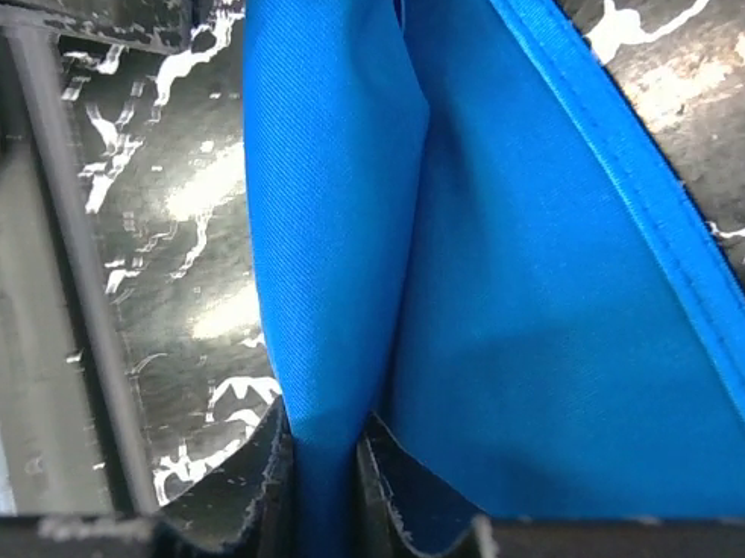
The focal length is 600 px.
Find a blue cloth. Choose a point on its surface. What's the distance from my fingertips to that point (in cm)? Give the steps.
Where the fingertips would meet: pixel (326, 413), depth: about 14.9 cm
Blue cloth: pixel (490, 267), depth: about 12.2 cm
Forward = object depth - fingertip depth = 12.2 - 14.9 = -2.7 cm
Right of the fingertips: about 3.4 cm
Down from the fingertips: about -3.3 cm
Straight-line distance = sqrt(forward^2 + right^2 + down^2) = sqrt((-2.7)^2 + 3.4^2 + (-3.3)^2) = 5.5 cm
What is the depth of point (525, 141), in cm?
11.4
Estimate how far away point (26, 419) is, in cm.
30.9
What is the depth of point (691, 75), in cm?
9.7
